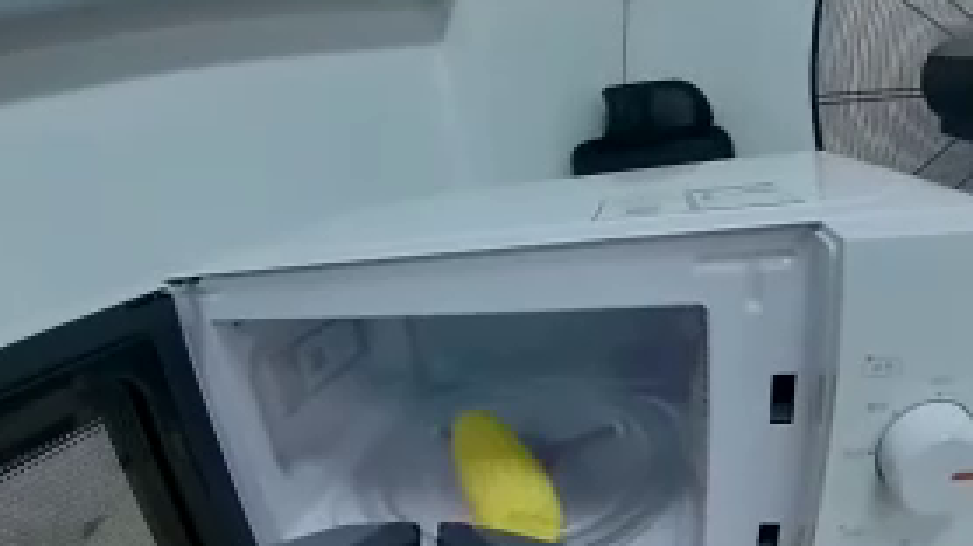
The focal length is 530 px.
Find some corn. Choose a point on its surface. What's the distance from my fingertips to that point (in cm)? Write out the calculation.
Where the fingertips would meet: at (404, 518), depth ≈ 10.7 cm
Corn: at (505, 474), depth ≈ 32.0 cm
Ahead = object depth - fingertip depth = 32.0 - 10.7 = 21.3 cm
Right of the fingertips ≈ 5.0 cm
Down from the fingertips ≈ 7.6 cm
Straight-line distance = sqrt(ahead^2 + right^2 + down^2) = sqrt(21.3^2 + 5.0^2 + 7.6^2) = 23.2 cm
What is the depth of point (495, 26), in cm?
125.0
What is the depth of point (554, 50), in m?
1.332
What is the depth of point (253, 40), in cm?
106.9
